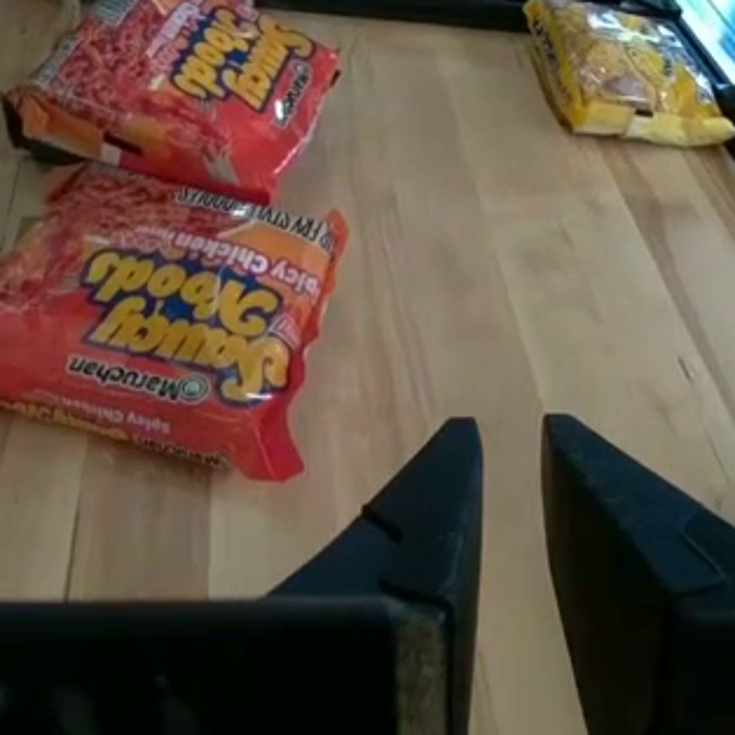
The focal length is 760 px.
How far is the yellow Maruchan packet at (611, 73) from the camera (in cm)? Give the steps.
Actual size ≈ 11.9 cm
Edges: (534, 58), (713, 93)
Apparent size = √((713 - 534)² + (93 - 58)²) = 182 px
Depth = focal length · actual size / apparent size = 760 · 11.9 / 182 = 49.7 cm
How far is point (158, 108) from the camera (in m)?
0.32
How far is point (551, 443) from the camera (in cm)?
9.6
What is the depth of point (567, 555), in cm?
8.9
